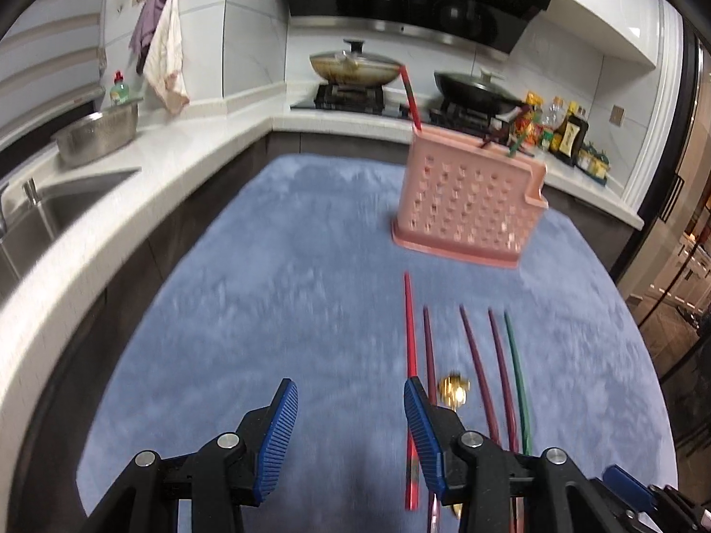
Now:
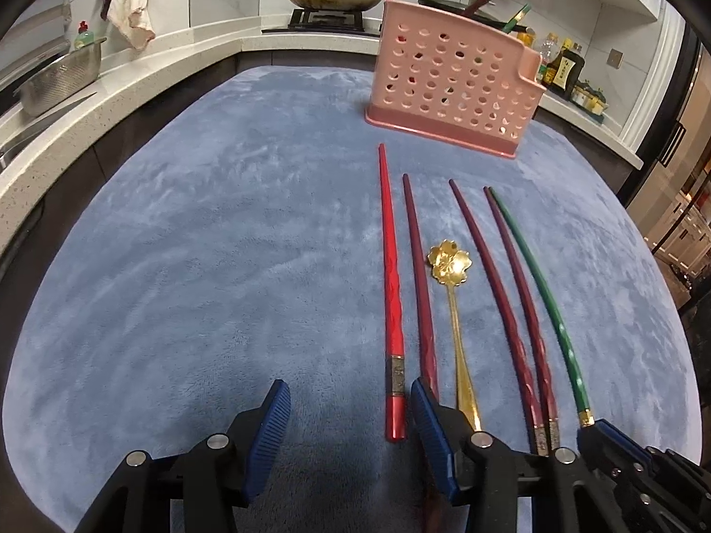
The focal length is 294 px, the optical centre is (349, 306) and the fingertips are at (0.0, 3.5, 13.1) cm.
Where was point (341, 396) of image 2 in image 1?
[376, 486]
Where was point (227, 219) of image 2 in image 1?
[291, 349]
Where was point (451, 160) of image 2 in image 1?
[463, 282]
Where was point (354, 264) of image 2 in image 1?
[387, 392]
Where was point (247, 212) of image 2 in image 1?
[306, 344]
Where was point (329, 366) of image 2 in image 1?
[370, 466]
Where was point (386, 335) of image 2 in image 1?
[408, 438]
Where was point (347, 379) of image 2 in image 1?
[381, 474]
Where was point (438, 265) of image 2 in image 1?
[445, 395]
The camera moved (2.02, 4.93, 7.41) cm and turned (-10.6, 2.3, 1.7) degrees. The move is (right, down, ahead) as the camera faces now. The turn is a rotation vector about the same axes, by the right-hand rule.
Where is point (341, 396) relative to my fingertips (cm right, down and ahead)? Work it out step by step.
Match in image 1: (376, 486)
Lens distortion: too large to triangulate
Depth by eye ~ 12.8 cm
Right of the camera = (x - centre x) * depth / focal length = (341 - 349) * 12.8 / 294 = -0.3 cm
Down from the camera = (y - centre y) * depth / focal length = (396 - 306) * 12.8 / 294 = 3.9 cm
Offset = (right, down, depth) - fingertips = (-0.3, 3.9, 12.8) - (0.0, 3.5, 13.1) = (-0.3, 0.4, -0.3) cm
Between the fingers? yes
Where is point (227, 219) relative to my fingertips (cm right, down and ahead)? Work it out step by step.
Match in image 1: (291, 349)
Lens distortion: too large to triangulate
Depth by eye ~ 17.6 cm
Right of the camera ~ -8.0 cm
Down from the camera ~ -5.7 cm
Offset = (right, down, depth) - fingertips = (-8.0, -5.7, 17.6) - (0.0, 3.5, 13.1) = (-8.0, -9.2, 4.5) cm
Between the fingers? no
